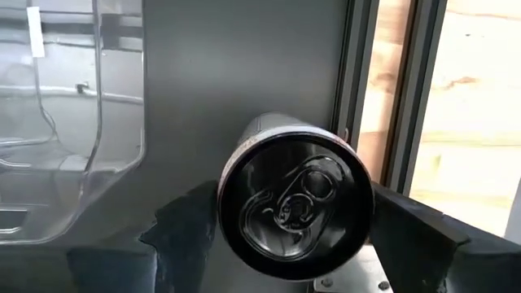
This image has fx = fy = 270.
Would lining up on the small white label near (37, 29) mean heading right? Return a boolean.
False
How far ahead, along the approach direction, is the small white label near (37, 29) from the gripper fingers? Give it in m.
0.149 m
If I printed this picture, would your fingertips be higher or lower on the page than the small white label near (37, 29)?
Lower
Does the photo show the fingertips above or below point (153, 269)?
Above
